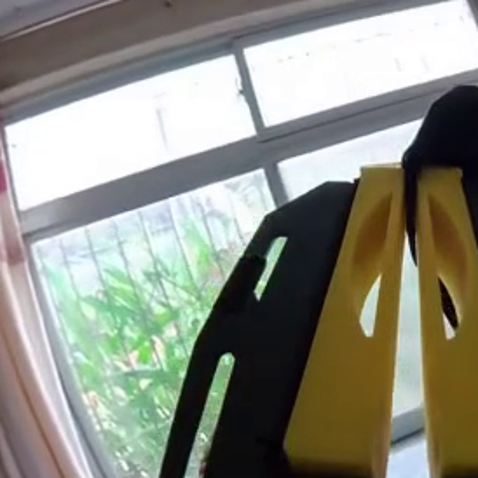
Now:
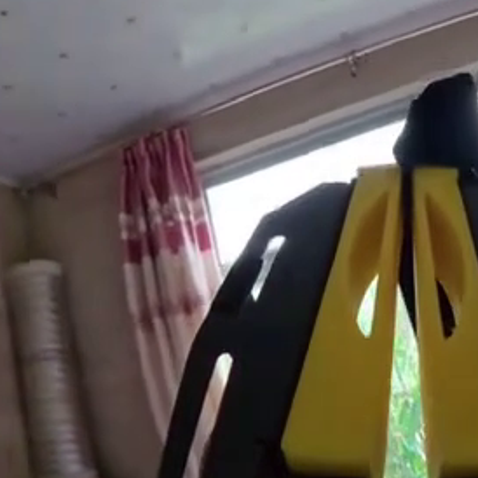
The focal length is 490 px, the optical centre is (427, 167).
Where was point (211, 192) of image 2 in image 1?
[10, 129]
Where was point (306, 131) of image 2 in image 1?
[114, 63]
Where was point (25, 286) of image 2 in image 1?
out of view
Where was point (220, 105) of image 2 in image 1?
[25, 31]
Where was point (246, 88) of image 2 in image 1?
[54, 12]
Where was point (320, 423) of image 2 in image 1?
on the gripper
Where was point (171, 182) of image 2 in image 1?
out of view
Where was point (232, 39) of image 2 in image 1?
out of view
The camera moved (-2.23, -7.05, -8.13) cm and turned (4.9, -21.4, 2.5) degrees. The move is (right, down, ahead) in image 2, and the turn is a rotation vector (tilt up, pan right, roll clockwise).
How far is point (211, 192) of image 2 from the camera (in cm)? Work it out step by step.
Same point in image 1: (10, 129)
Lens distortion: too large to triangulate
Estimated depth: about 296.1 cm
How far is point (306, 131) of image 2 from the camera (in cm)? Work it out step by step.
Same point in image 1: (114, 63)
Lens distortion: too large to triangulate
Estimated depth: about 293.7 cm
